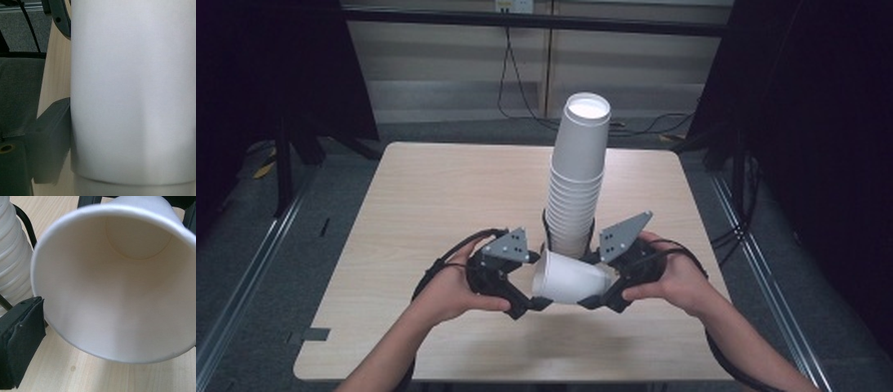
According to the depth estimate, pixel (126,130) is 3 inches from the camera.
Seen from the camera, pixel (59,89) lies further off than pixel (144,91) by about 8 inches.
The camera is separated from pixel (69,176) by 8 inches.
